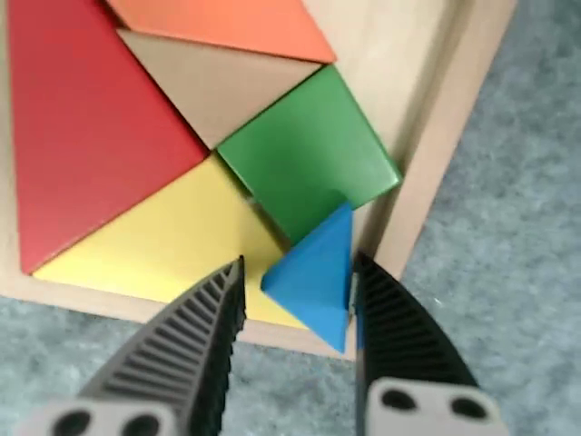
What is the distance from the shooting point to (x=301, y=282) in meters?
0.104

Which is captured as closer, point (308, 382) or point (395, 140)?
point (395, 140)

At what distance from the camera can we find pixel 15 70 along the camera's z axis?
8.9 cm

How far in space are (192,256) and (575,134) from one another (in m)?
0.105

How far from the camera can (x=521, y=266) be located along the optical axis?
0.400 feet

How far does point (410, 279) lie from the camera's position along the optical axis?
4.87 inches

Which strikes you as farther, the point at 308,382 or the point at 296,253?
the point at 308,382

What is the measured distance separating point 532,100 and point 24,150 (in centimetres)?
12.2

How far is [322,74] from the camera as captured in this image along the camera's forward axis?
9.0 centimetres

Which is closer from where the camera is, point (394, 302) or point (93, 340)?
point (394, 302)

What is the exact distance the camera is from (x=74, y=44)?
0.087m

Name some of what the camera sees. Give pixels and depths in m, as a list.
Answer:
- tray (436, 154): 0.099 m
- blue triangle (313, 273): 0.103 m
- green square (303, 151): 0.097 m

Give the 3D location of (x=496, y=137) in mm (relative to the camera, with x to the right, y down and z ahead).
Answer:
(54, -19, 104)

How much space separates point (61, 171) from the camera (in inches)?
3.94

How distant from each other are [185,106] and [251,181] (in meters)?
0.023

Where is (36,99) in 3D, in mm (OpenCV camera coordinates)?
(-54, -25, 92)

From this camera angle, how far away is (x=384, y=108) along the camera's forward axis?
9.7 cm
